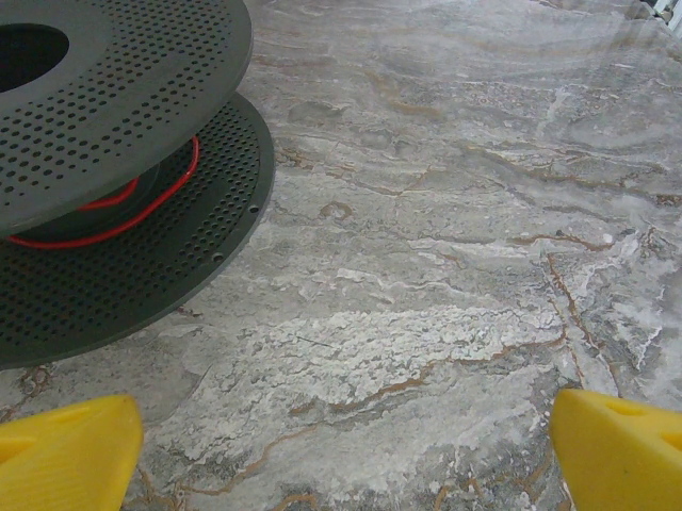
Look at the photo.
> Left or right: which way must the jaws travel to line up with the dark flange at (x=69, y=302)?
Left, judging by the image.
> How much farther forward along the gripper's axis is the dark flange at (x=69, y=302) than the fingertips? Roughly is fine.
That'd be 7 cm.
